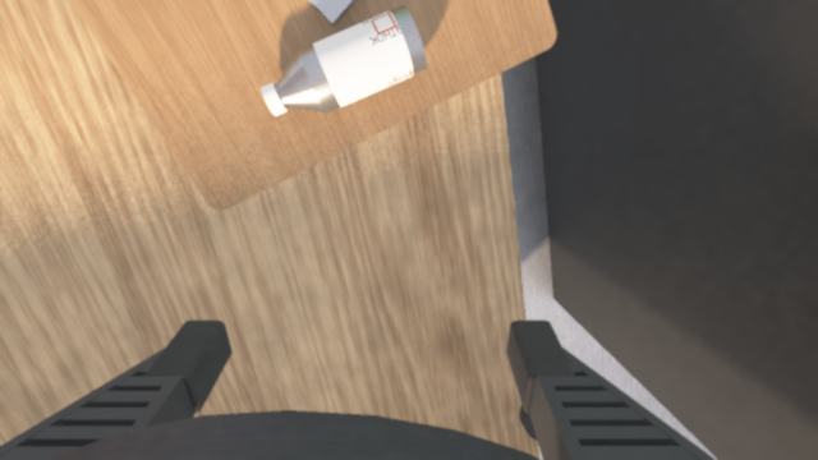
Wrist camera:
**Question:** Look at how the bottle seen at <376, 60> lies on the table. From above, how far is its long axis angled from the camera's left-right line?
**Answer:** 22 deg

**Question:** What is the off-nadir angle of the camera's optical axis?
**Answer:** 19 deg

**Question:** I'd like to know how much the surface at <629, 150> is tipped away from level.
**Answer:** 90 deg

